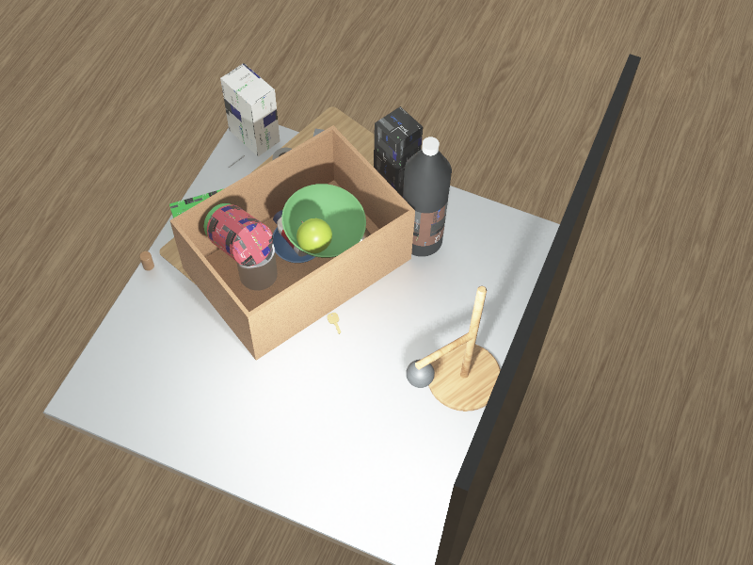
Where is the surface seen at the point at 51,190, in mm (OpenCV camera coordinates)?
(-963, -272, 3017)

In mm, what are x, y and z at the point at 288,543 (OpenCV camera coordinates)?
(-215, 638, 2489)

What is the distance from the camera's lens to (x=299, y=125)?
3.160 m

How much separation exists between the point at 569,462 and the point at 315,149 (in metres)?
1.113

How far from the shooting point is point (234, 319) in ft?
6.242

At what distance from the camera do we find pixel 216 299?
1.948 metres

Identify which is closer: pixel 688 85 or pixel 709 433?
pixel 709 433

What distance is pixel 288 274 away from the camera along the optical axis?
6.701 feet

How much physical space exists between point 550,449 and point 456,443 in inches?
32.50

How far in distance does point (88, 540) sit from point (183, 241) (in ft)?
3.196

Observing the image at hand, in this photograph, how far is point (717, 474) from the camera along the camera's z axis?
2.600 metres

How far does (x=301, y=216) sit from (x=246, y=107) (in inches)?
10.46

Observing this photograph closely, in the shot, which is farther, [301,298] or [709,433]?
[709,433]

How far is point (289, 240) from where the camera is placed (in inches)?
79.76

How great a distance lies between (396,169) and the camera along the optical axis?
6.681 ft

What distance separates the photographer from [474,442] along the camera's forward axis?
1.333m

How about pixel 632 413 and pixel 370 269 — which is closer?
pixel 370 269

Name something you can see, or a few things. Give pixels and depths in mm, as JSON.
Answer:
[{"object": "bottle", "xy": [427, 196], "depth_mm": 1896}, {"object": "jar", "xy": [238, 234], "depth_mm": 1852}]
